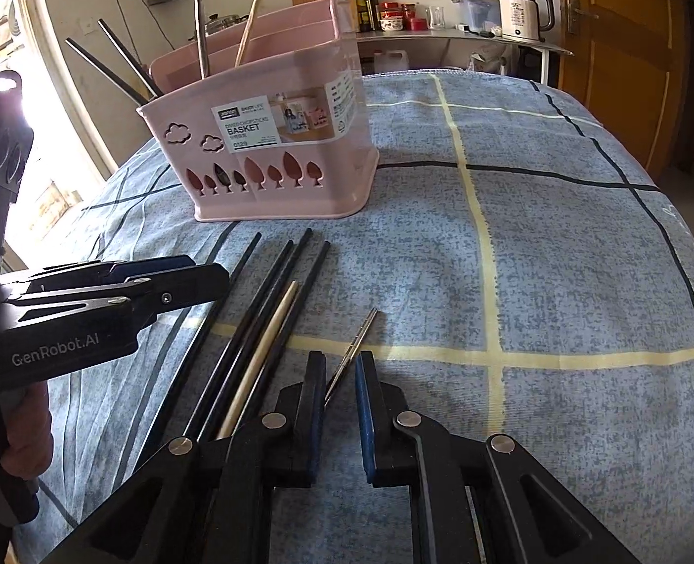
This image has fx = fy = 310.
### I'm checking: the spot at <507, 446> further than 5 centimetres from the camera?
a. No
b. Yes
b

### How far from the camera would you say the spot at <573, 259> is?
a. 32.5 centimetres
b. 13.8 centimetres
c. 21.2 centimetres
b

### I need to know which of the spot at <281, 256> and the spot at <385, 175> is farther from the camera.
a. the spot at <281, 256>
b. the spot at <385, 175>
b

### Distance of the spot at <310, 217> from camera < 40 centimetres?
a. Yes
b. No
a

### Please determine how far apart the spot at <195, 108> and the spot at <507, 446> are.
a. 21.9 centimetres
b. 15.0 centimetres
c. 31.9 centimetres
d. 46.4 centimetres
a

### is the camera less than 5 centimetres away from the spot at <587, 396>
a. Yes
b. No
b

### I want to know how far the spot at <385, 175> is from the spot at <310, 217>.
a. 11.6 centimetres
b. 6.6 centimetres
b

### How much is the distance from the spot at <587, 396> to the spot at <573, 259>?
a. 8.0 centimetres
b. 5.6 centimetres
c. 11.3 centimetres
a

